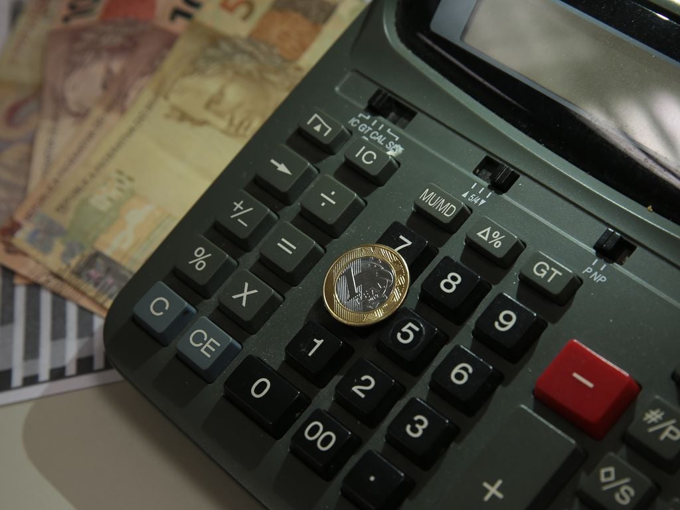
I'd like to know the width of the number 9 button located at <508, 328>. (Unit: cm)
1.7 centimetres
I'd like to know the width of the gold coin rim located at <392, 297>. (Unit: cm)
2.7 centimetres
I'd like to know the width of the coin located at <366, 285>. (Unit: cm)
2.7 centimetres
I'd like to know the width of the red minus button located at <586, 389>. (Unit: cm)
2.4 centimetres
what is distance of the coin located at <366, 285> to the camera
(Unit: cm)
35.9 centimetres
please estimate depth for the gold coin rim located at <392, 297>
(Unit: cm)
35.5 centimetres
